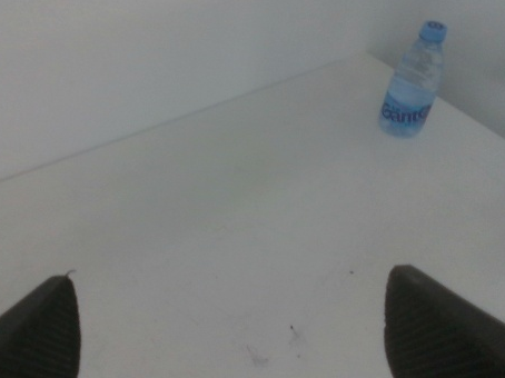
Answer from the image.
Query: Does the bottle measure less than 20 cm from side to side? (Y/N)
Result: Y
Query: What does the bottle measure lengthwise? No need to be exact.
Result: Roughly 16 cm
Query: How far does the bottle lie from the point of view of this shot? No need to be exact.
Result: Roughly 68 cm
